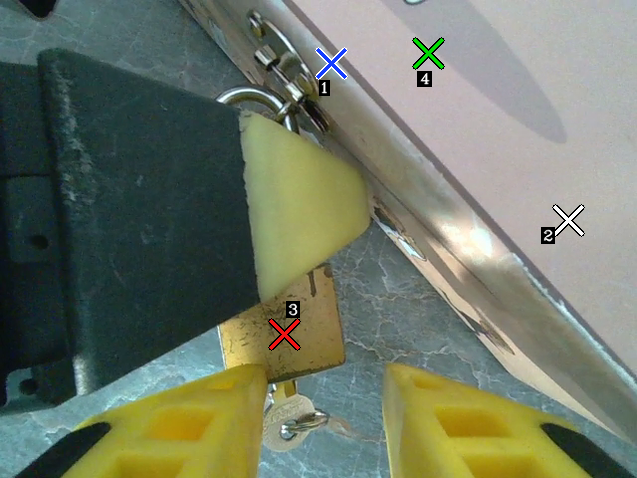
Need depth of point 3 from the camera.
9.3 cm.
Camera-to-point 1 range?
7.4 cm.
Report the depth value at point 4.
7.2 cm.
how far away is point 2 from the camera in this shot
6.9 cm.
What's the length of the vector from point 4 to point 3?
6.7 cm.
